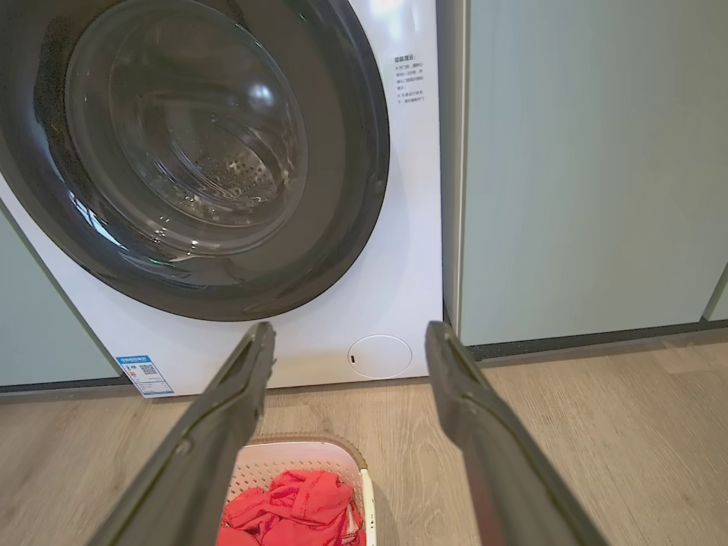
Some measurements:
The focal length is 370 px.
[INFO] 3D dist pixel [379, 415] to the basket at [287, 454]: 8.7 inches
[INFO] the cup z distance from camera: Not in the image
